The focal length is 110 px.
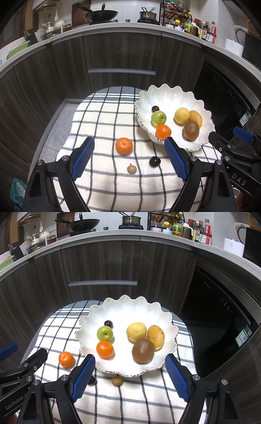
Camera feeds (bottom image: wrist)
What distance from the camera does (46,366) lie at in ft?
0.793

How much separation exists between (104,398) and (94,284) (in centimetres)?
79.8

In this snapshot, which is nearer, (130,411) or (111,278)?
(130,411)

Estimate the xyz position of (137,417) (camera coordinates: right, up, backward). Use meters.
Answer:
(0.018, -0.224, -0.170)

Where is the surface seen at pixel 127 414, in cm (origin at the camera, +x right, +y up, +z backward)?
(-0.6, -21.7, -17.7)

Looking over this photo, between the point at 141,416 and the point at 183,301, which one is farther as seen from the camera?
the point at 183,301

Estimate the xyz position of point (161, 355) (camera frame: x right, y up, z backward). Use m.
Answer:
(0.082, -0.096, -0.268)

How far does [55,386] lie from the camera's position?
0.056m

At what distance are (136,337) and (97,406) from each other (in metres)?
0.210

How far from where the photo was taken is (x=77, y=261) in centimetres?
68.7

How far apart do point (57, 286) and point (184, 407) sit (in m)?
1.159

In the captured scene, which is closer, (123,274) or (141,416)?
(141,416)

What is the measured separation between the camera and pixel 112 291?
2.812 ft

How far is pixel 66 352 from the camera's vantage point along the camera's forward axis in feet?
0.839

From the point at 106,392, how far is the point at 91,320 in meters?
0.224

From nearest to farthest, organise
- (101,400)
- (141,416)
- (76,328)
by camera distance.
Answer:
(141,416)
(101,400)
(76,328)

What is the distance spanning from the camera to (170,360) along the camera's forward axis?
0.100m

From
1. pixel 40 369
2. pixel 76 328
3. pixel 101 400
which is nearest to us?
pixel 101 400

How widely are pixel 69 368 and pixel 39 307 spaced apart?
1015 millimetres

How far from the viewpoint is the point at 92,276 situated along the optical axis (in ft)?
2.547

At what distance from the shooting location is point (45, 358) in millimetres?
112

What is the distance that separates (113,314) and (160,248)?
1.853ft

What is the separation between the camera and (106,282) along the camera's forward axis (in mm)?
809
